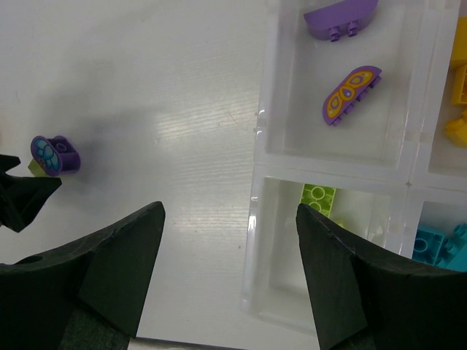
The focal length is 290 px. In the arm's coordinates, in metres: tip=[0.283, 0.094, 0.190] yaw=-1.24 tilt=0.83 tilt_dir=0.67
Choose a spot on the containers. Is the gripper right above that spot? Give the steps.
Containers: at (258, 182)
Going straight down, the gripper lands at: (276, 182)
Error right in the picture ≈ -0.014 m
Error up in the picture ≈ 0.000 m
Picture right, in the arm's axes = (cos(yaw), sin(yaw)) = (cos(-1.24), sin(-1.24)) = (0.325, -0.946)
Picture up, in the arm's axes = (-sin(yaw), cos(yaw)) = (0.946, 0.325)
Move = error right · picture right + error up · picture up = -0.014 · (0.325, -0.946) + 0.000 · (0.946, 0.325) = (-0.005, 0.013) m
Target = tip + move = (0.283, 0.094) + (-0.005, 0.013) = (0.278, 0.107) m
Length of the move = √((-0.005)² + 0.013²) = 0.014 m
Lined up (within 0.02 m)? 0.014 < 0.02, so yes
